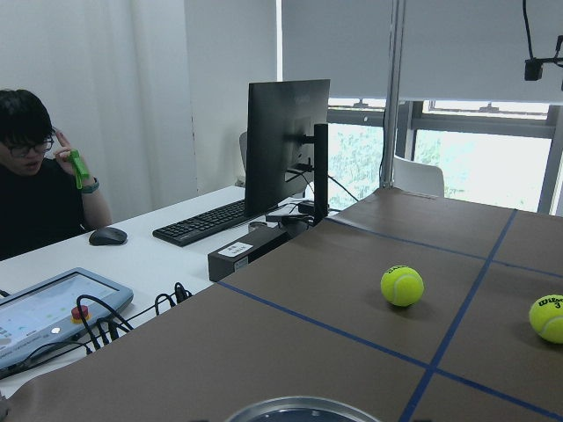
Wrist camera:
the yellow-green tennis ball at (401, 281), width
1) 31 mm 2) 142 mm 3) 304 mm 4) 66 mm
4

Range to the yellow-green tennis ball at (401, 281)?
1) 1940 mm 2) 1128 mm 3) 656 mm 4) 381 mm
3

